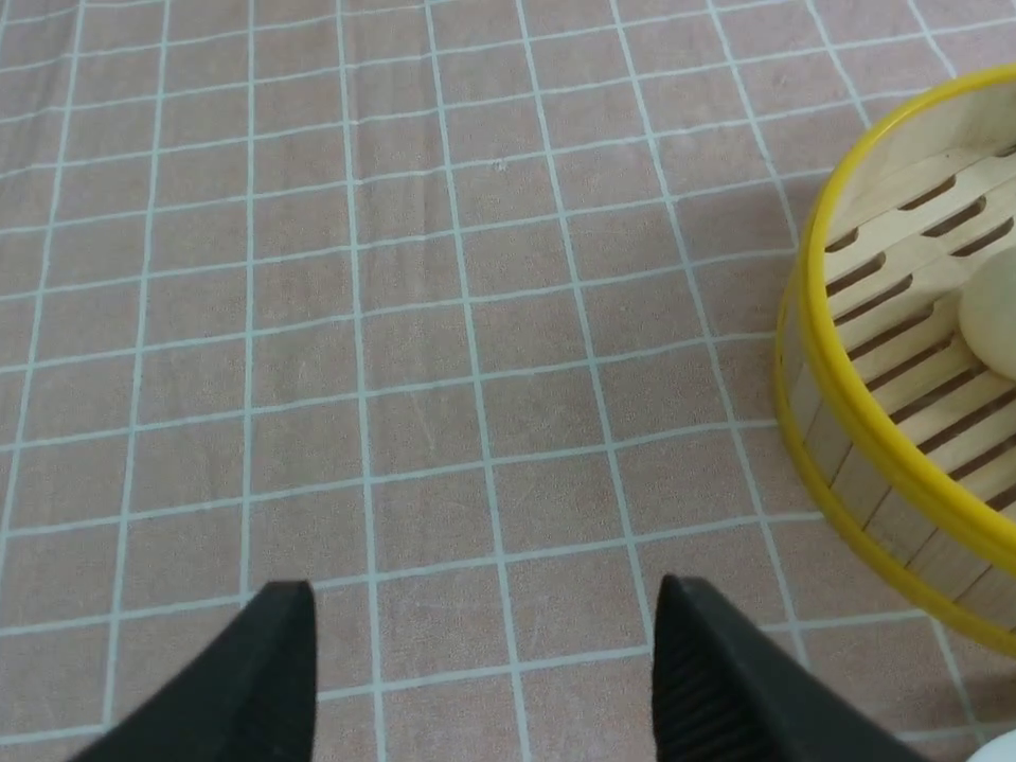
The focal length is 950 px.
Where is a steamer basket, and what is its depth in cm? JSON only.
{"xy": [964, 172], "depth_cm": 38.8}
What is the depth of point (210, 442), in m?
0.393
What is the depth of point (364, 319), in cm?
41.6
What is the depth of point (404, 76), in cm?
49.2
